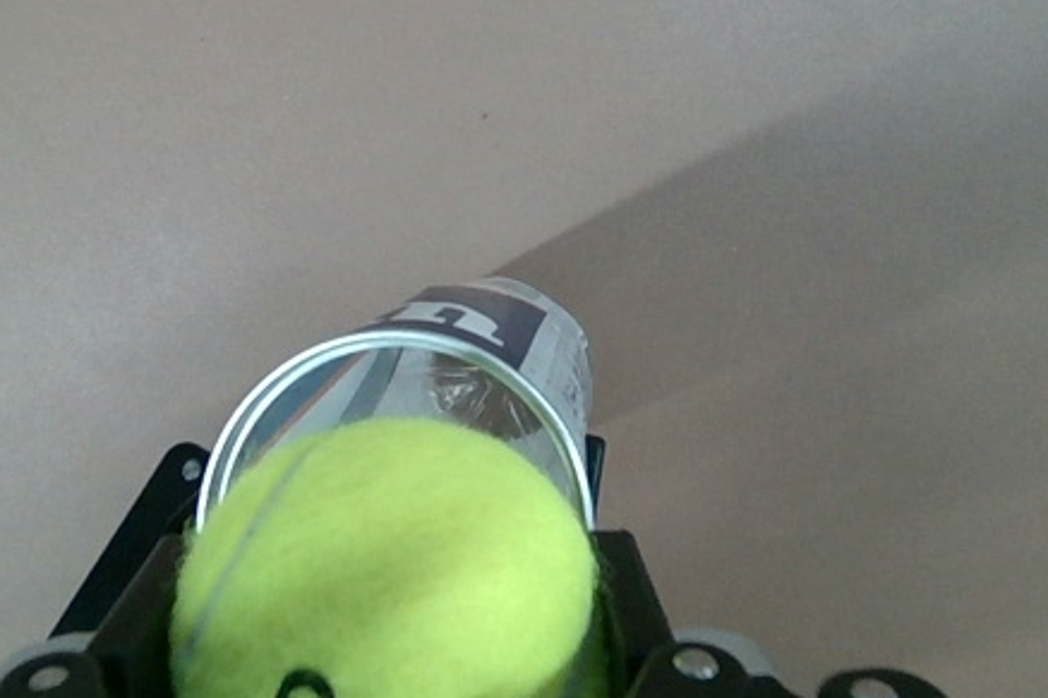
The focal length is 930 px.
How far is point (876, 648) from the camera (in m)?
0.37
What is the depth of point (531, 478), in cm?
13.4
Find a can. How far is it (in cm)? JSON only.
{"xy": [483, 353], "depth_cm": 16.5}
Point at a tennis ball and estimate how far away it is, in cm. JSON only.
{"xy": [387, 641], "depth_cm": 11.2}
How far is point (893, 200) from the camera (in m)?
0.35
